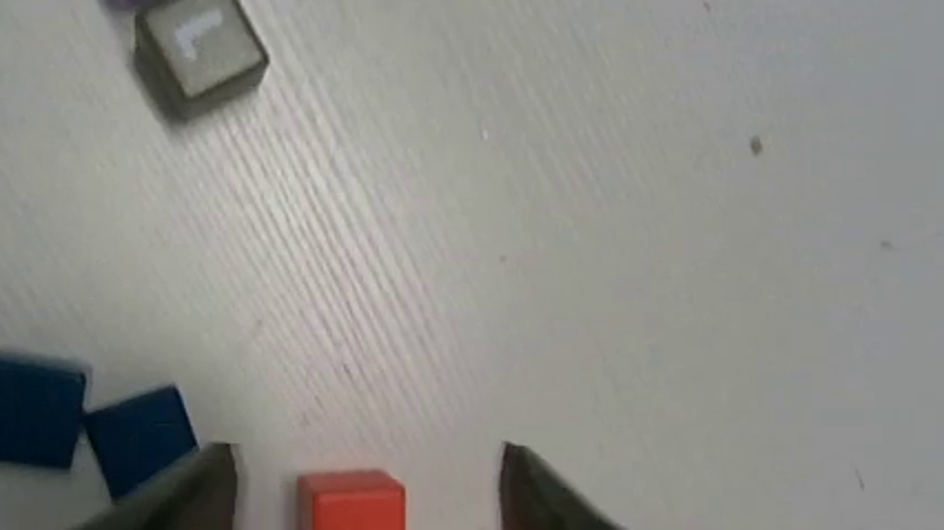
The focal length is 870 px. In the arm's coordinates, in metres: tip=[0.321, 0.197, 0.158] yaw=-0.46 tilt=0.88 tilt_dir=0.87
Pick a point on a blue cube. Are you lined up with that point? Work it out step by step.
Blue cube: pixel (27, 400)
Going straight down, the gripper lands at: (261, 398)
Error right in the picture ≈ -0.069 m
Error up in the picture ≈ 0.002 m
Picture right, in the arm's axes = (cos(yaw), sin(yaw)) = (cos(-0.46), sin(-0.46)) = (0.896, -0.444)
Picture up, in the arm's axes = (-sin(yaw), cos(yaw)) = (0.444, 0.896)
Move = error right × picture right + error up × picture up = -0.069 × (0.896, -0.444) + 0.002 × (0.444, 0.896) = (-0.061, 0.032) m
Target = tip + move = (0.321, 0.197) + (-0.061, 0.032) = (0.260, 0.229) m
Length of the move = √((-0.061)² + 0.032²) = 0.069 m
Lined up (within 0.02 m)? 0.069 ≥ 0.02, so no
